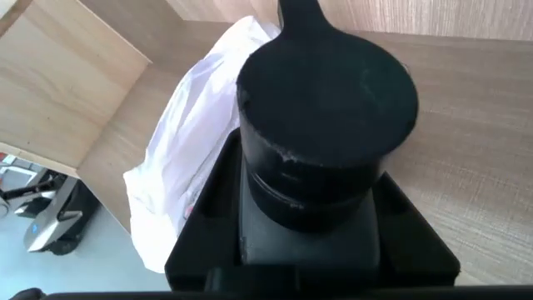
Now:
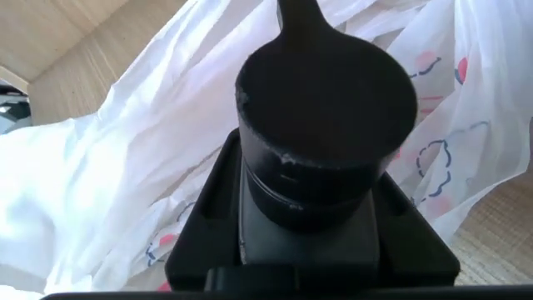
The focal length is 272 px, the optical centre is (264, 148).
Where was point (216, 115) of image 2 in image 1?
[195, 148]
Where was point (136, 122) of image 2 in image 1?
[160, 162]
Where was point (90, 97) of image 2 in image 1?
[123, 163]
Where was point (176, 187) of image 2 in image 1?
[186, 187]
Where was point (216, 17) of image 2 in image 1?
[182, 106]
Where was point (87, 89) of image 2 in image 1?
[118, 159]
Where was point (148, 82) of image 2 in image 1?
[161, 142]
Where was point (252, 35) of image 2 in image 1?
[201, 108]
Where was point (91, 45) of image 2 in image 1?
[109, 134]
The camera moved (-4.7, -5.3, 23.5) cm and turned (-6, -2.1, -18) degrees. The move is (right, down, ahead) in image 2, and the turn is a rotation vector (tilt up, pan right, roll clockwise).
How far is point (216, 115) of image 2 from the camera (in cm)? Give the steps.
In image 1: (195, 148)
Lens distortion: small
With the camera's turn undone = (195, 148) rotated by (6, 2.1, 18) degrees = (213, 100)
Parallax in y = 100 - 115 = -15 px
Pixels from centre = 100 - 148 = -48 px
Depth = (focal length × move down - pixels from centre × move ahead) / parallax = (272 × (-5.3) - (-48) × 23.5) / (-15) = (-1441.6 - (-1128)) / (-15) = -313.6 / (-15) = 20.9 cm
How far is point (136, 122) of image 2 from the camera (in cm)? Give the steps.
In image 1: (160, 162)
Lens distortion: small
With the camera's turn undone = (160, 162) rotated by (6, 2.1, 18) degrees = (176, 103)
Parallax in x = 176 - 136 = 40 px
Pixels from centre = 176 - 264 = -88 px
Depth = (focal length × move right - pixels from centre × move ahead) / parallax = (272 × (-4.7) - (-88) × 23.5) / 40 = (-1278.4 - (-2068)) / 40 = 789.6 / 40 = 19.7 cm
